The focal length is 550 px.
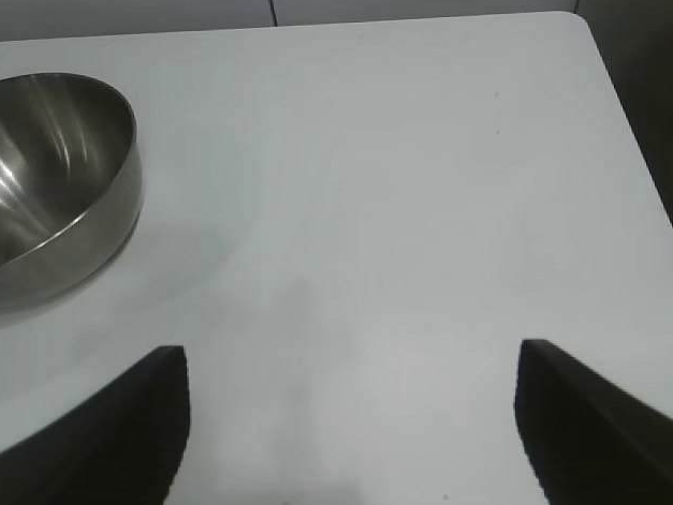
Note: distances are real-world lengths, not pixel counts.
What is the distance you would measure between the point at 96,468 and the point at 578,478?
78 millimetres

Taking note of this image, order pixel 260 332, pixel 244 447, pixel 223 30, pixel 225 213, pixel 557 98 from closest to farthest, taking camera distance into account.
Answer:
pixel 244 447
pixel 260 332
pixel 225 213
pixel 557 98
pixel 223 30

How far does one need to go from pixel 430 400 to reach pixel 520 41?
0.429m

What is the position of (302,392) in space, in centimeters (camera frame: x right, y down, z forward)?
(-2.2, 8.9, 34.9)

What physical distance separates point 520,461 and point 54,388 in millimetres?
290

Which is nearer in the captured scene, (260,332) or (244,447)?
(244,447)

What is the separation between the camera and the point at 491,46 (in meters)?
0.587

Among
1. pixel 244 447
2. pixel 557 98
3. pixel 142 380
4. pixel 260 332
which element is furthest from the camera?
pixel 557 98

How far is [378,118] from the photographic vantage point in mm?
522

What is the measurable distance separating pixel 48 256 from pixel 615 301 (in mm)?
372

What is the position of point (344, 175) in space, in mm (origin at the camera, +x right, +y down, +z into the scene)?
(7, -67, 475)

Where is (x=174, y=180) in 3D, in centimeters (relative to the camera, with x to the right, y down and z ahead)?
(-14.1, -6.3, 48.2)

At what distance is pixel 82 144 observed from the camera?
464 mm

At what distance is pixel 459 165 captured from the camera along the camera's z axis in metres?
0.473

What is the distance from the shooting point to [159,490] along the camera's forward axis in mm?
107

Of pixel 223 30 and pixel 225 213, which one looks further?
pixel 223 30

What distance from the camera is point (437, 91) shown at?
542 mm

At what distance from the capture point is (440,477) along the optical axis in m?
0.313

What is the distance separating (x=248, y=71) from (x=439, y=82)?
0.201 meters

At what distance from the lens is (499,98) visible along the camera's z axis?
529mm

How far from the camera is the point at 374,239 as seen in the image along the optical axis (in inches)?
16.83

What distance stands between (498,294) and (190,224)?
24.6 centimetres
